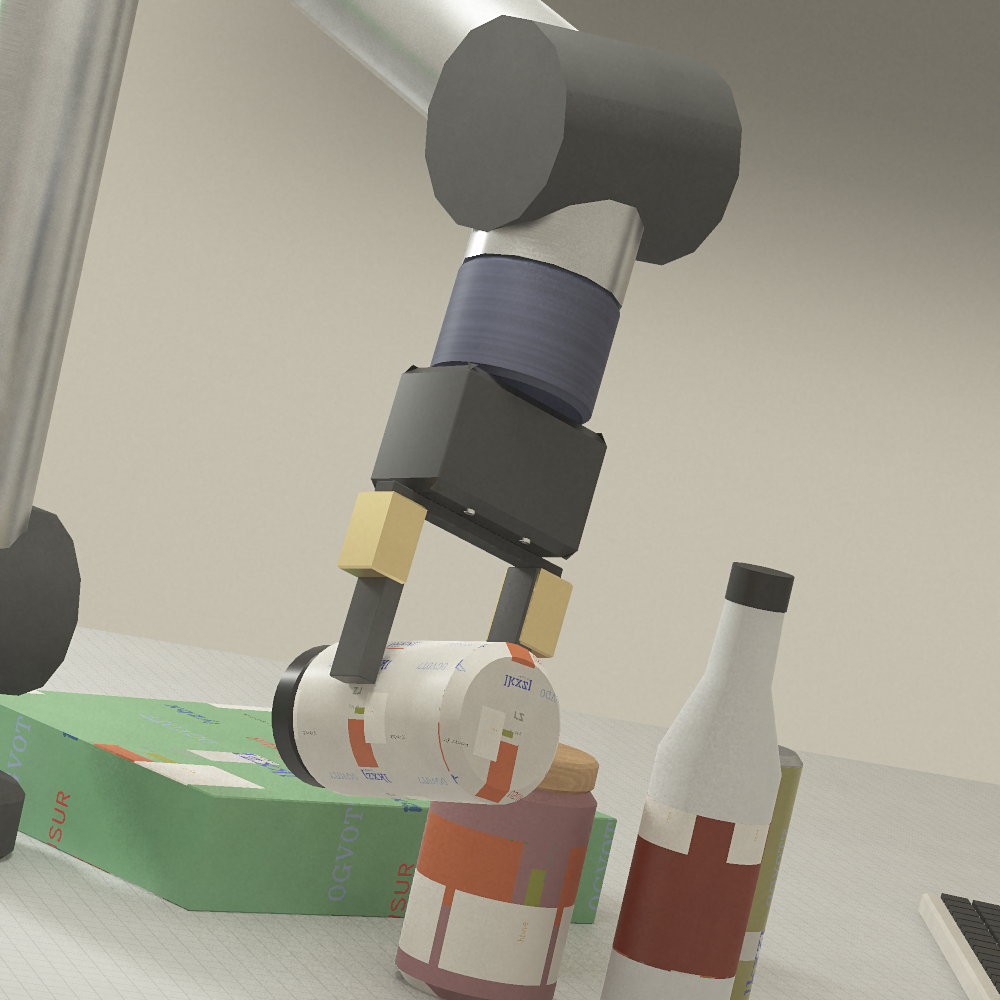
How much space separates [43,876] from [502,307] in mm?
441

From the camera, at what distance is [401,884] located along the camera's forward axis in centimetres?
221.3

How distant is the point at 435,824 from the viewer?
2057mm

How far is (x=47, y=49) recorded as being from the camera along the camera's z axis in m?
2.079

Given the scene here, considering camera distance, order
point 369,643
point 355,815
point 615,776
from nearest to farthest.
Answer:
point 369,643 < point 355,815 < point 615,776

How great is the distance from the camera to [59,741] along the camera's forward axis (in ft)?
7.233

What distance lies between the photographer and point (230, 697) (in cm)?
280.6

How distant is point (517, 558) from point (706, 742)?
19.3 cm

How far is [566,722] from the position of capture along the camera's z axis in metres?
3.026

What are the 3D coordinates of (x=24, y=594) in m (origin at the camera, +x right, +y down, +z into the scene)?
(-0.232, 0.046, 2.117)

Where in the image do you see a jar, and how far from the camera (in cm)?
(499, 889), 203.8 cm

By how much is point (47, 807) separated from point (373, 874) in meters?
0.170

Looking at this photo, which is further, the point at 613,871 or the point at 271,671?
the point at 271,671

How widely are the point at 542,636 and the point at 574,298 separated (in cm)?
14.7

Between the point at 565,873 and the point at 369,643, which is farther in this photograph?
the point at 565,873

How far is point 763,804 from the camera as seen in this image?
2.033 metres

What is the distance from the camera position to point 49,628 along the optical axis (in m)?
2.129

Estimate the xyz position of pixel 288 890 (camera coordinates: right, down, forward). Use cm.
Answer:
(-10.5, 19.5, 216.2)
